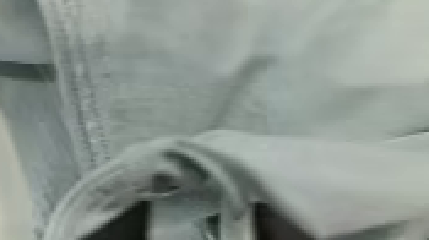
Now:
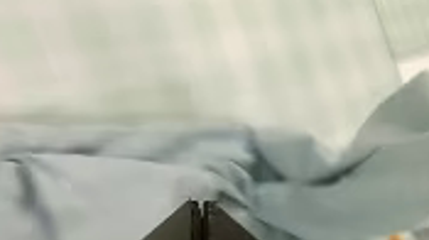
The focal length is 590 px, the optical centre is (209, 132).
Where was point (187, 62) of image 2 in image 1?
out of view
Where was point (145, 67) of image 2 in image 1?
out of view
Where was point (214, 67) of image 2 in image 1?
out of view
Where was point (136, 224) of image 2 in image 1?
out of view
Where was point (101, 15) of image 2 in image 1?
out of view
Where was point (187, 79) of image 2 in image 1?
out of view
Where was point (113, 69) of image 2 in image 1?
out of view
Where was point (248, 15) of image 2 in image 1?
out of view
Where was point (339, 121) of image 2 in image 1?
out of view
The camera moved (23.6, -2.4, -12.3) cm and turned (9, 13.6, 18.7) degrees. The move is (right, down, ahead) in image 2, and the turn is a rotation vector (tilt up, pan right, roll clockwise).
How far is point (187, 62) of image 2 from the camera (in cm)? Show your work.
Same point in image 1: out of view, so can't triangulate
Depth ≈ 63.0 cm
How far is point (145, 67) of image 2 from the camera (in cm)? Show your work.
Same point in image 1: out of view, so can't triangulate
Depth ≈ 59.1 cm
